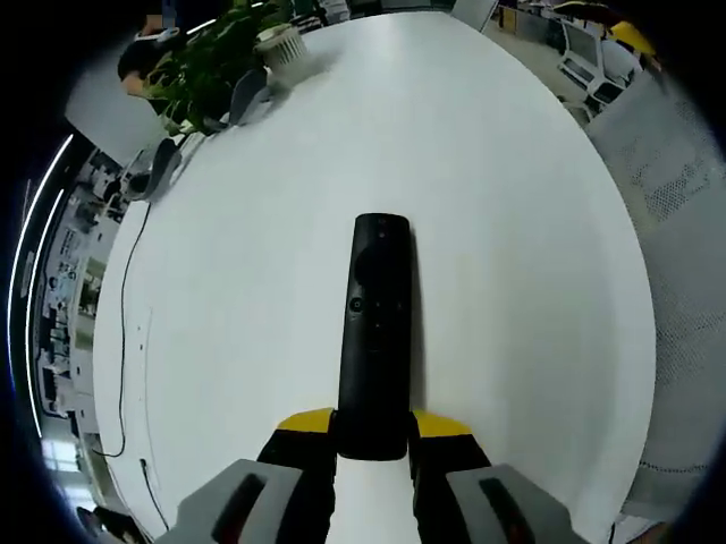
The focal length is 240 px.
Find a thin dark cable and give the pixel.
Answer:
(123, 329)

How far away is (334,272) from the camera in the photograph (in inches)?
6.86

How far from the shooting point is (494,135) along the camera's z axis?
0.587ft

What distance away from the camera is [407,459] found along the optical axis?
127mm

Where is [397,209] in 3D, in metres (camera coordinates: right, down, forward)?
(0.017, -0.062, 0.177)

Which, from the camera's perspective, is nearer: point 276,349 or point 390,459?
point 390,459

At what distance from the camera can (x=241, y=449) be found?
0.15 m

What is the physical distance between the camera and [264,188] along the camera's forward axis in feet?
0.73

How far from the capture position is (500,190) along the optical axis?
16.2 centimetres

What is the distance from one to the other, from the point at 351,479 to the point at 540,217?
0.790 ft

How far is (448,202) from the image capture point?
0.554 feet

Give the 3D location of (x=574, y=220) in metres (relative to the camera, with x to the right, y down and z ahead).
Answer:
(0.163, -0.057, 0.140)

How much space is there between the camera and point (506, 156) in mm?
169

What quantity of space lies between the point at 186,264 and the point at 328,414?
262mm

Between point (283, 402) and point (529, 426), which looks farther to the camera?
point (283, 402)

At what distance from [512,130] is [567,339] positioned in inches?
8.06

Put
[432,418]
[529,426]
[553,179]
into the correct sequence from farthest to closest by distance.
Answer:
[553,179]
[529,426]
[432,418]

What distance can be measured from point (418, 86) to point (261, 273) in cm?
29.8
